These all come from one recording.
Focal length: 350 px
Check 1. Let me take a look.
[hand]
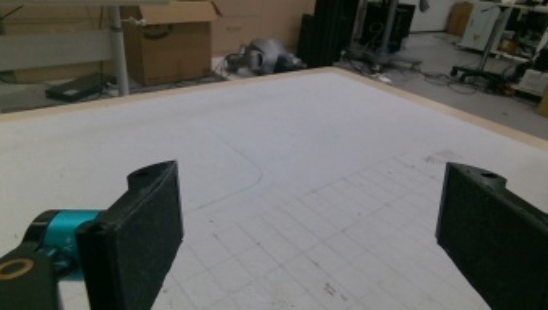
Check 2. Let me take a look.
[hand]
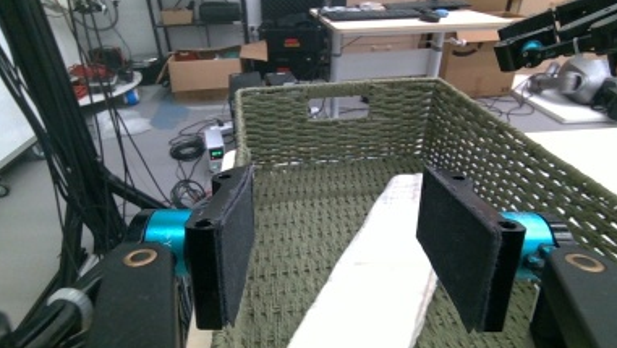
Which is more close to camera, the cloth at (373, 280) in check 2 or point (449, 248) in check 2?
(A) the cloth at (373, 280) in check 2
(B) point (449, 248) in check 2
(B)
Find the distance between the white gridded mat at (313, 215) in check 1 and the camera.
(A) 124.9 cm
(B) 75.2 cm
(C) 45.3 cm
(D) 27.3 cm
(D)
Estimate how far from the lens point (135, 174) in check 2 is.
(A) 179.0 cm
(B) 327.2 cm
(A)
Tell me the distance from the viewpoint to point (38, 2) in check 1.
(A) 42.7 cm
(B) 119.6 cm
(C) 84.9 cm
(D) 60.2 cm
(B)
